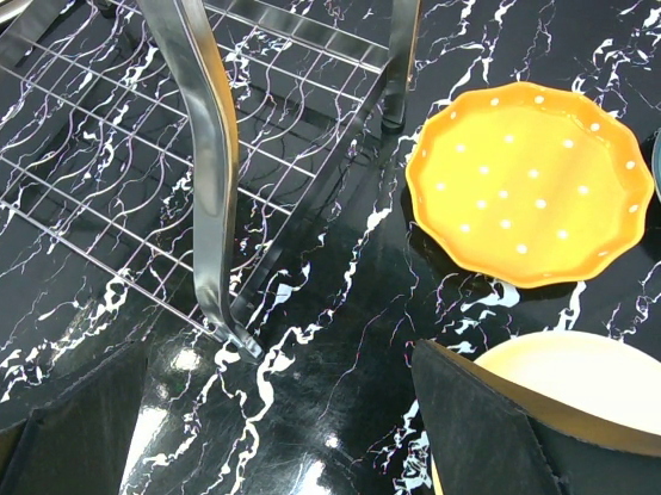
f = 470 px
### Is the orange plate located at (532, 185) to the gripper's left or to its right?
Pretty sure it's right.

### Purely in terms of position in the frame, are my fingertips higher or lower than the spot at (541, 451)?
In the frame, the fingertips appear higher than the spot at (541, 451).

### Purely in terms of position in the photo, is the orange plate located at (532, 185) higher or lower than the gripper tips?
The orange plate located at (532, 185) is higher in the photo.

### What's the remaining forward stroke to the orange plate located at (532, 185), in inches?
About 9.9 in, forward only.

